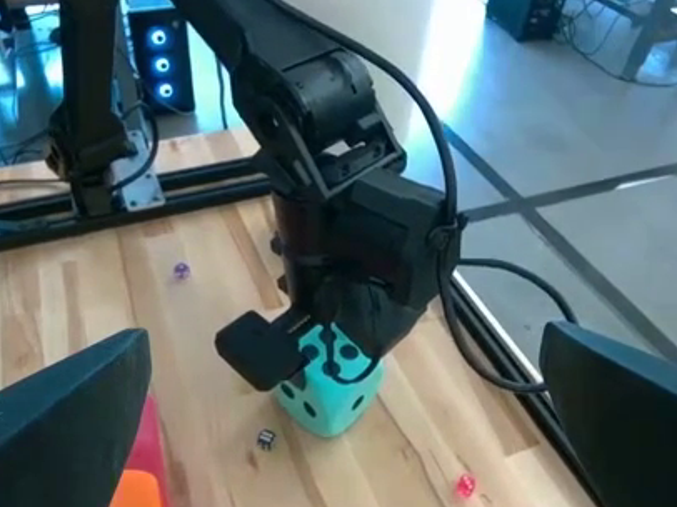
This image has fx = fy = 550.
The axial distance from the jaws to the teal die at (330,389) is 0.30 metres.
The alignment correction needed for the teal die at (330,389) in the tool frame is 0.01 metres right and 0.20 metres down.
